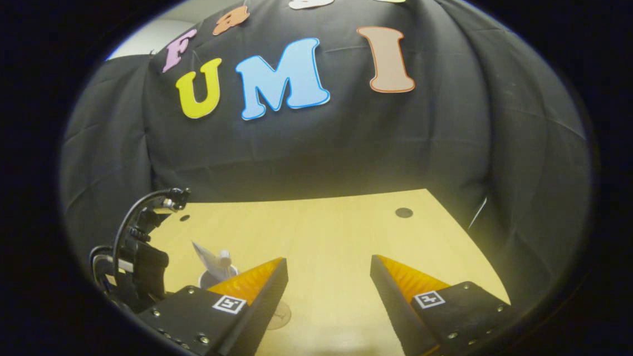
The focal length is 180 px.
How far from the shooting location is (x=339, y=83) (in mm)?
489

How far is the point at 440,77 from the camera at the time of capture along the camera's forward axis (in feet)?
1.263

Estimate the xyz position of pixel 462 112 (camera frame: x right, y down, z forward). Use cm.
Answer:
(47.6, -25.4, 40.3)

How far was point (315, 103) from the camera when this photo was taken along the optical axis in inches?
21.29

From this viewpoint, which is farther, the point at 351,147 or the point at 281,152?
the point at 281,152

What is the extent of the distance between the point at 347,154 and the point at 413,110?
0.949 feet

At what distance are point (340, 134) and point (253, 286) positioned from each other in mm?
553

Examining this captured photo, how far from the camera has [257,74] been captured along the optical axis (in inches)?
21.58

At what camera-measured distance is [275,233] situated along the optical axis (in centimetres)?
51.4

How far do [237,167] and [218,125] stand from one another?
23.6 cm

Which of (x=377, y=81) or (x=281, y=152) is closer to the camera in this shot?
(x=377, y=81)

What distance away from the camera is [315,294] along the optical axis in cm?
28.4

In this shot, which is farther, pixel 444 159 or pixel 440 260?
pixel 444 159

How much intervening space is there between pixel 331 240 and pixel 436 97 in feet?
1.984

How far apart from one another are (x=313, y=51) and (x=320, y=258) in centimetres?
70.2

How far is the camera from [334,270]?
34.4cm

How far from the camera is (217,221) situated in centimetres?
61.7

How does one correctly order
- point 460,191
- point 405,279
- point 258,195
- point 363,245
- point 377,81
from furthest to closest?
point 258,195 > point 460,191 > point 377,81 > point 363,245 > point 405,279

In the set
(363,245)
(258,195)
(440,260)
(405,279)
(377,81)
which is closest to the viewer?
(405,279)

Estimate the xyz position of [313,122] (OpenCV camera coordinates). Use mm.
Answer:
(-13, -212, 577)

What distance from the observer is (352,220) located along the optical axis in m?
0.520

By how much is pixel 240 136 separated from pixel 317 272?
0.635 meters

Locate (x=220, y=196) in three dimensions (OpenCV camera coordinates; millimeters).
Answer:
(-505, 106, 833)
